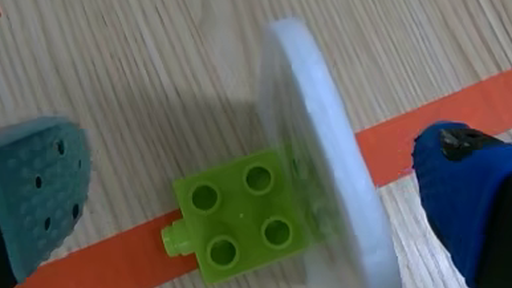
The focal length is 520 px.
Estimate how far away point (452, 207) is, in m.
0.11
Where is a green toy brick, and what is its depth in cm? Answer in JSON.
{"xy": [240, 224], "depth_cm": 16.6}
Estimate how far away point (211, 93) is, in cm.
18.5
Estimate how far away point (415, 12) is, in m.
0.20
